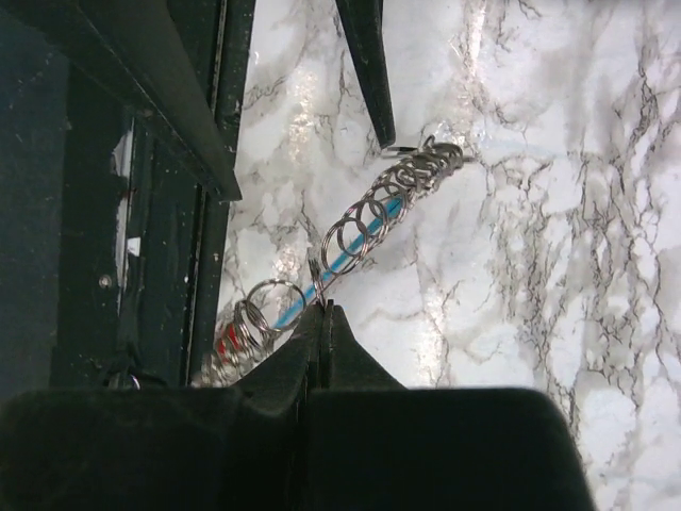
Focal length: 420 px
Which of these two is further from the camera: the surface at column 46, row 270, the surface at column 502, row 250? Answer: the surface at column 46, row 270
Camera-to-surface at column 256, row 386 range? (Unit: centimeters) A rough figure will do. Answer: 8 centimeters
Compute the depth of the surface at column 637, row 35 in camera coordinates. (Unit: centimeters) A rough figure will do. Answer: 30 centimeters
